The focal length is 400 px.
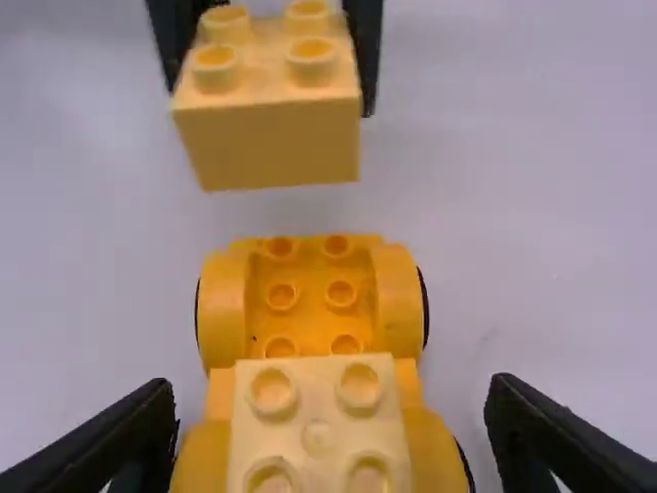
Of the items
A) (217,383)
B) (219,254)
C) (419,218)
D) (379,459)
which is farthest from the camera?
(419,218)

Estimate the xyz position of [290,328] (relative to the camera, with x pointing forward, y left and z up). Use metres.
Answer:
(0.106, 0.010, -0.020)

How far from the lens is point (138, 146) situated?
185 mm

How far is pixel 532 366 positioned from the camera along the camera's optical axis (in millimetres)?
123

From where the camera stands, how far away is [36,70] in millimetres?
225

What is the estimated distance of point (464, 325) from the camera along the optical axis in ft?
0.432

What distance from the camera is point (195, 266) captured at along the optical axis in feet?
0.474

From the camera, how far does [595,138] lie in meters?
0.197

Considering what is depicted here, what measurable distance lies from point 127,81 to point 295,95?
0.646 feet

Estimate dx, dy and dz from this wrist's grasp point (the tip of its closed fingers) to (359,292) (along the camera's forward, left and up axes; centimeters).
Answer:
(1.7, -0.8, 2.4)

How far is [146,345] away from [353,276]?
6.9 cm

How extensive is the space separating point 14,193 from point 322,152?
0.517 feet

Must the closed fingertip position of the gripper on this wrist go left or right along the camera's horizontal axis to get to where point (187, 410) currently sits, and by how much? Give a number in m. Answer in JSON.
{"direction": "left", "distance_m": 0.041}

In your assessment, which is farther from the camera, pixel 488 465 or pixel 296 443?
pixel 488 465

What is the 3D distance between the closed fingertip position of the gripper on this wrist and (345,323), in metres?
0.020

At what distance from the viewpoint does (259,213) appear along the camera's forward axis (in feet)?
0.529

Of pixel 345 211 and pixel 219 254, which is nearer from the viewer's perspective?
pixel 219 254

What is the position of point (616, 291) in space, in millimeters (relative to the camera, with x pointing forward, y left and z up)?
(141, -102, -14)

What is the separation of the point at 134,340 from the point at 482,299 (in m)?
0.115

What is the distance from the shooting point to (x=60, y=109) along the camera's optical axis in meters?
0.203

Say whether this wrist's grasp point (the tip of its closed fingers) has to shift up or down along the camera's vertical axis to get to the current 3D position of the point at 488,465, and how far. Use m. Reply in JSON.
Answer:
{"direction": "down", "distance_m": 0.022}

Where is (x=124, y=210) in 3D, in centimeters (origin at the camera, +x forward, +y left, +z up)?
(16.1, 8.2, 1.7)

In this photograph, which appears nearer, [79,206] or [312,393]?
[312,393]

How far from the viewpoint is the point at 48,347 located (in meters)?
0.124

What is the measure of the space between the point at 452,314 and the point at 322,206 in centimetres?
6.6

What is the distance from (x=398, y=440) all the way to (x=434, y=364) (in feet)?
0.179

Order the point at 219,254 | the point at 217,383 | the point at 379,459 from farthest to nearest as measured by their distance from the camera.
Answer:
1. the point at 219,254
2. the point at 217,383
3. the point at 379,459
